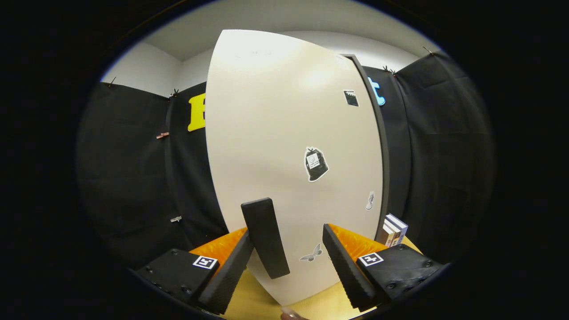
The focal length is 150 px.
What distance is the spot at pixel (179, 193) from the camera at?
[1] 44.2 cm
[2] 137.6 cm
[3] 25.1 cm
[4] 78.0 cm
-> [4]
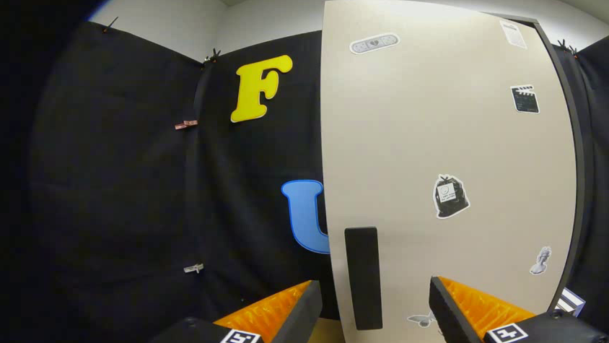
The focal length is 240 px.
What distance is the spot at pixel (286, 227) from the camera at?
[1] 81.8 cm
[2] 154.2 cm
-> [1]
